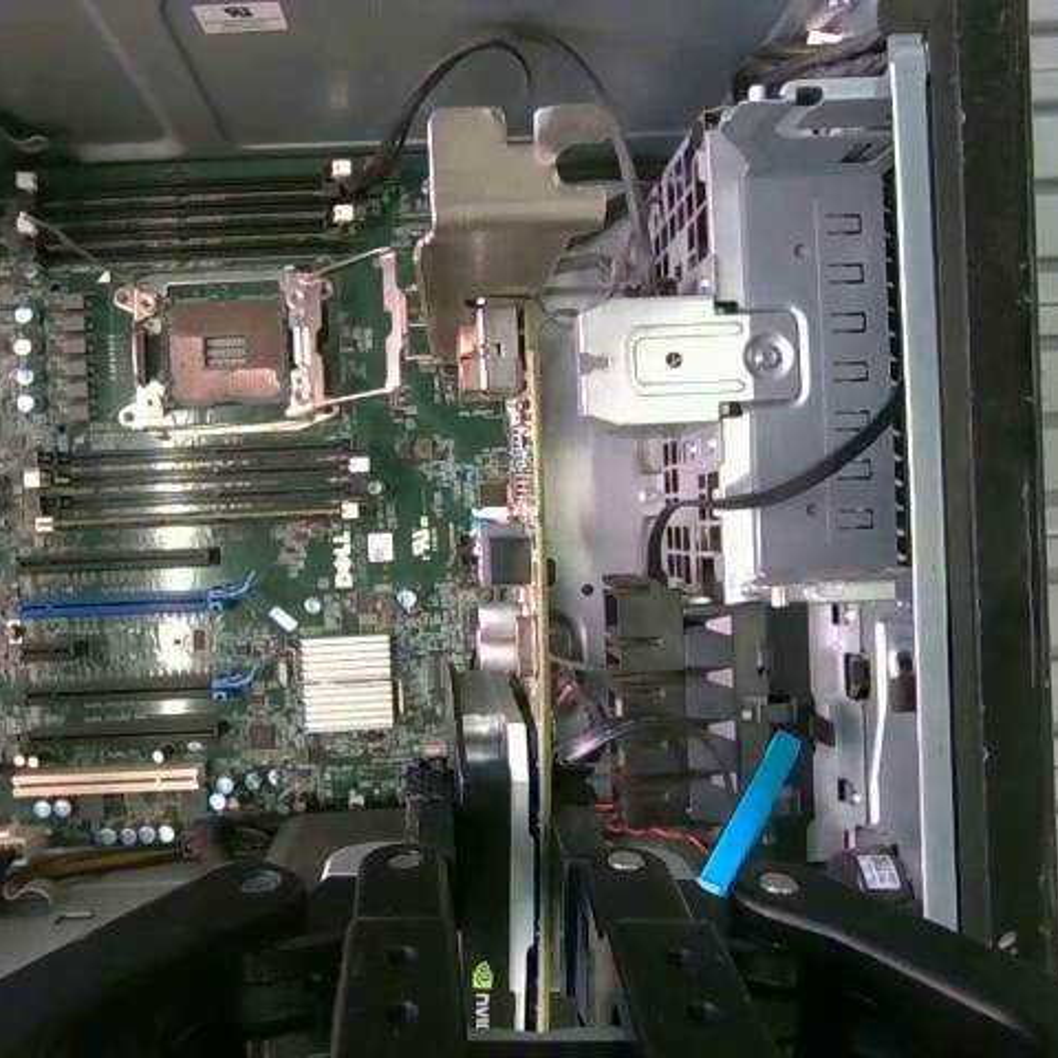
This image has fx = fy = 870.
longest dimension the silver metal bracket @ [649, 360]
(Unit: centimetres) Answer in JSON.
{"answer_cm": 8.6}
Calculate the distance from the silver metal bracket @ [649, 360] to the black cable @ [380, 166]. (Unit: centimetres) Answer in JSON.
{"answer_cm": 15.2}
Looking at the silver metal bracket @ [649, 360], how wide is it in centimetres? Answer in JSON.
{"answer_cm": 4.8}
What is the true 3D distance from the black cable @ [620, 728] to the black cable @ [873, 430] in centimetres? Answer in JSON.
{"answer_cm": 14.3}
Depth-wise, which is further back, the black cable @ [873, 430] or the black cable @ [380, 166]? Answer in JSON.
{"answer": "black cable @ [380, 166]"}
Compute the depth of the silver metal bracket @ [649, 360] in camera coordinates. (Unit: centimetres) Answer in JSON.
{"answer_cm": 33.3}
